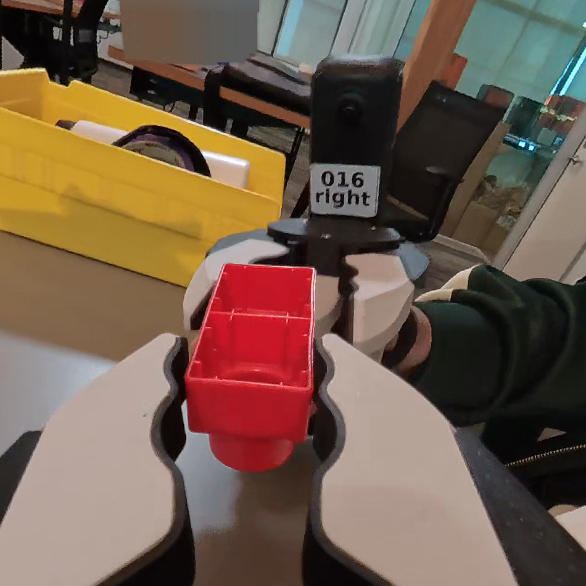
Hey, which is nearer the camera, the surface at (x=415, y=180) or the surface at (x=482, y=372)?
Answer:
The surface at (x=482, y=372).
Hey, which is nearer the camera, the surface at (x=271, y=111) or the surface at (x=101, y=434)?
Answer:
The surface at (x=101, y=434).
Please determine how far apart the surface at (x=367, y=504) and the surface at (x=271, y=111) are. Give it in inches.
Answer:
69.4 inches.
